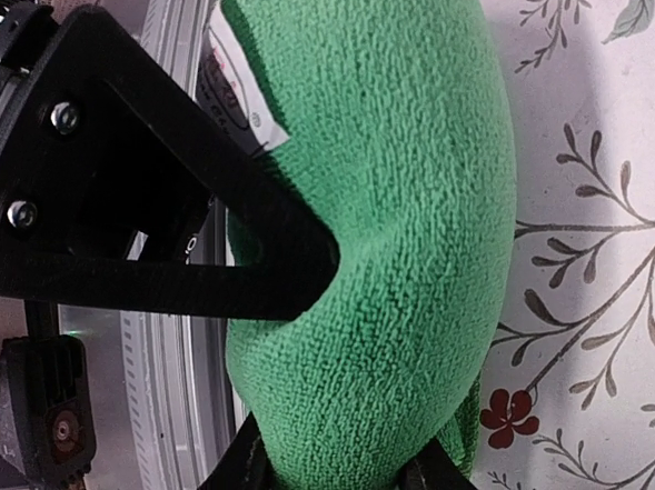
Q: lateral offset of the white label near x=230, y=96 from the end effector's fingertips. [cm] Reply in plain English.
=> I need to move sideways to line up with the white label near x=230, y=96, and the move is 2 cm left.
The green towel near x=368, y=50: how do the jaws need to move on all three axes to get there (cm)? Reply in plain English.
=> For the jaws to reach the green towel near x=368, y=50, they need to travel 1 cm right, 9 cm up and 0 cm forward.
From the hand camera, give the white label near x=230, y=96's vertical offset from the gripper centerline. [cm] Reply in plain English.
=> In the tool frame, the up-or-down offset from the tool line to the white label near x=230, y=96 is 8 cm up.
